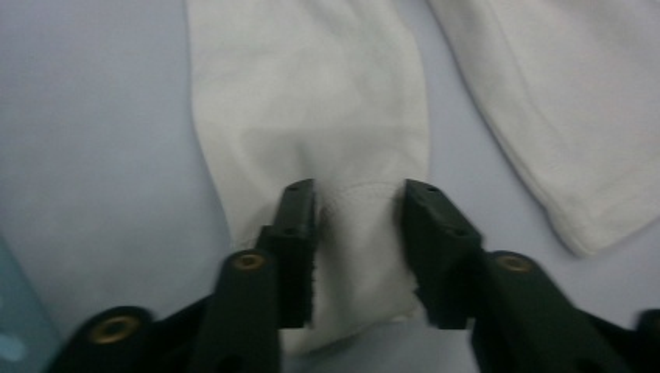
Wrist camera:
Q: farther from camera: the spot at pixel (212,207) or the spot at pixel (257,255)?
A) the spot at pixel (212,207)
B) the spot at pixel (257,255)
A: A
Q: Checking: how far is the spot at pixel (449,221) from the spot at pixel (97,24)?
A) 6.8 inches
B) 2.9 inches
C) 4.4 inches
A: A
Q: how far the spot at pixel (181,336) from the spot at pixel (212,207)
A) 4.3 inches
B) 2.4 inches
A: B
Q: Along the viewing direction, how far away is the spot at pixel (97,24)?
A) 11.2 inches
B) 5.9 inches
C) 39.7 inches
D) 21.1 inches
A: B
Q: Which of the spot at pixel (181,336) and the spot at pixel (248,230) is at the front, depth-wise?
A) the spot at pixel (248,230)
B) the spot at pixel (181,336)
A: B
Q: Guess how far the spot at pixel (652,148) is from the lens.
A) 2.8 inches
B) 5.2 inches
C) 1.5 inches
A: B
